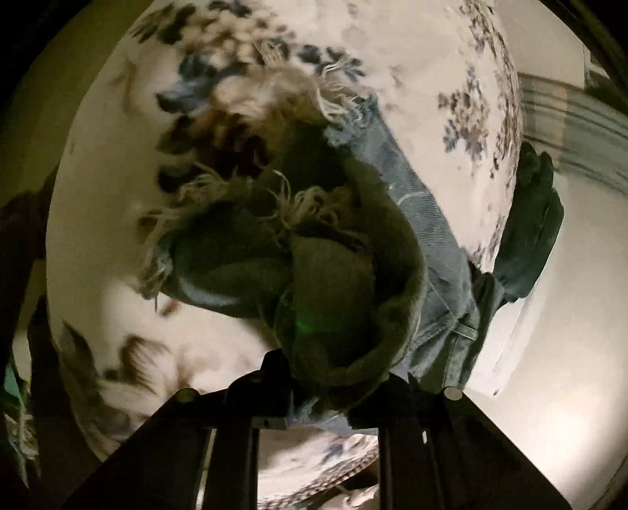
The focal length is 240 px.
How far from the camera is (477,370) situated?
131.5 cm

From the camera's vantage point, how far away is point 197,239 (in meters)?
0.102

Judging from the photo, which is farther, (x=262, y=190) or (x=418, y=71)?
(x=418, y=71)

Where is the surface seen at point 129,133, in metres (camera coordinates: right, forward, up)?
(-0.088, 0.075, 0.063)

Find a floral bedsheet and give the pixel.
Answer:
(416, 51)

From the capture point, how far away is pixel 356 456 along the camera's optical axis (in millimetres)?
411

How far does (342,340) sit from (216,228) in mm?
74

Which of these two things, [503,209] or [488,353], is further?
[488,353]

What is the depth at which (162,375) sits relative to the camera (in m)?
0.124

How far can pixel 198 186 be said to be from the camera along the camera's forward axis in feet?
0.345

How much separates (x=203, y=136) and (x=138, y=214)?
51 millimetres

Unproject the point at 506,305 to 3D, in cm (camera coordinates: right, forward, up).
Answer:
(130.1, 123.6, -27.1)

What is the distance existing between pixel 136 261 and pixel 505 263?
1219 mm

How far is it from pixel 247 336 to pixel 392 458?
0.131 metres

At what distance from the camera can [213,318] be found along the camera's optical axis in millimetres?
137

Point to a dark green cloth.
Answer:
(530, 228)

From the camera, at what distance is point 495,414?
3.790 feet

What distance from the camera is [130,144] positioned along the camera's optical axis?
0.078 meters

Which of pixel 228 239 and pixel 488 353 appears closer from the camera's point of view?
pixel 228 239
